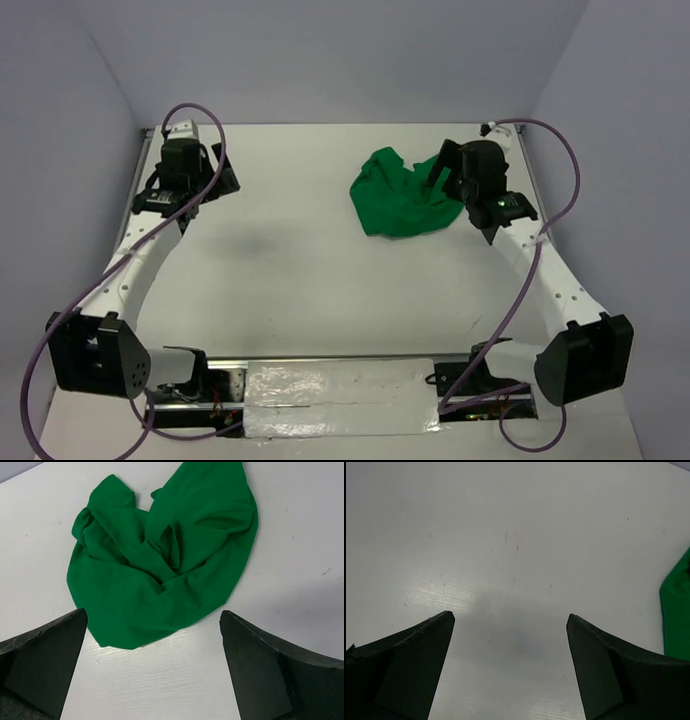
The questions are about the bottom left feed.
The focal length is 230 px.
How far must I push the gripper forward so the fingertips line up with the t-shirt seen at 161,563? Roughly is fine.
~17 cm.
